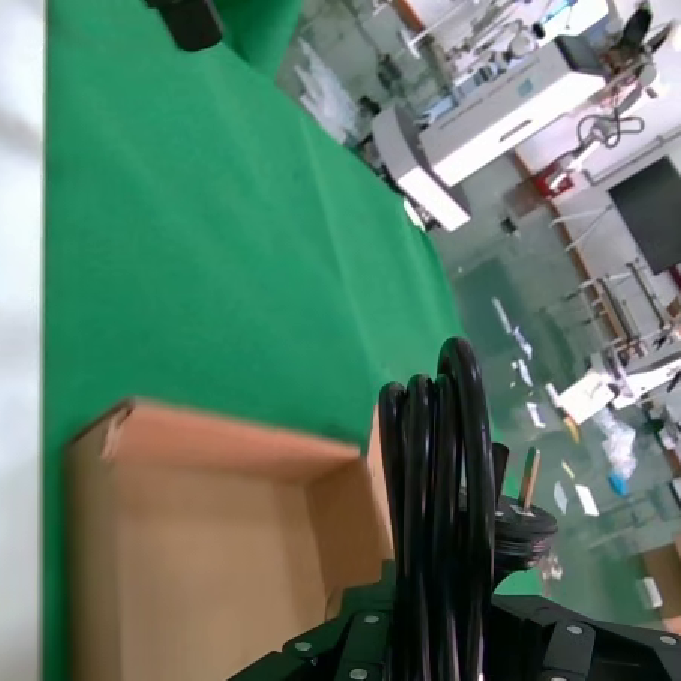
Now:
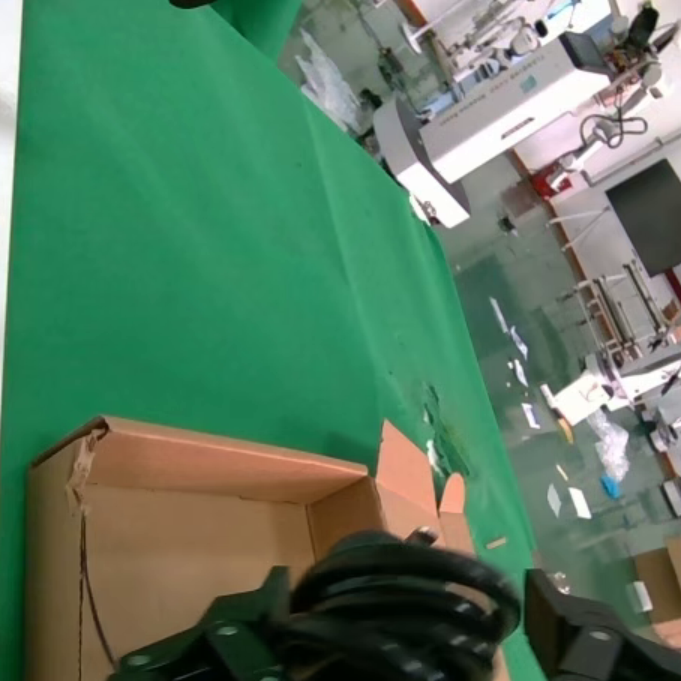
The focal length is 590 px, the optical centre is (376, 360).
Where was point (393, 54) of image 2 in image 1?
[392, 60]
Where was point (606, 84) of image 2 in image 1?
[602, 85]
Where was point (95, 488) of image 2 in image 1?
[122, 463]
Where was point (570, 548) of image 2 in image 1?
[580, 547]
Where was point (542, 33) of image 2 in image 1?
[539, 35]
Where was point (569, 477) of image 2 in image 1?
[575, 475]
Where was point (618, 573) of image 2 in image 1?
[627, 570]
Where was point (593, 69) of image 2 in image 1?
[588, 71]
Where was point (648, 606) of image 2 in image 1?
[658, 603]
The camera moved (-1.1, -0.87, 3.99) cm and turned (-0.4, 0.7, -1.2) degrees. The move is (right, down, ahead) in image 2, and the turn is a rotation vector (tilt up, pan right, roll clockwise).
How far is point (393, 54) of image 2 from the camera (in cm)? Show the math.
Match in image 1: (392, 60)
Lens distortion: small
Corrected for the turn = (392, 60) rotated by (0.4, -0.7, 1.2) degrees = (391, 55)
Parallax in x = 391 - 393 = -2 px, too small to triangulate
Depth by eye ~ 449.9 cm
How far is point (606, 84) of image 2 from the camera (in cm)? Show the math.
Match in image 1: (602, 85)
Lens distortion: small
Corrected for the turn = (602, 85) rotated by (0.4, -0.7, 1.2) degrees = (600, 86)
Parallax in x = 600 - 606 = -6 px, too small to triangulate
Depth by eye ~ 285.8 cm
